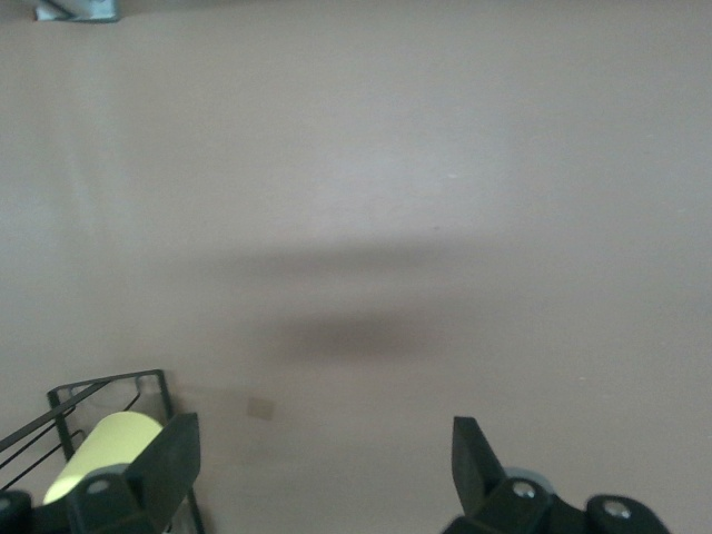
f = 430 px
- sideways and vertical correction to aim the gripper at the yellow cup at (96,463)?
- You'd go 18.9 cm to the left and 10.8 cm down.
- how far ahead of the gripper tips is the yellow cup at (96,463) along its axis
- Approximately 15.3 cm.
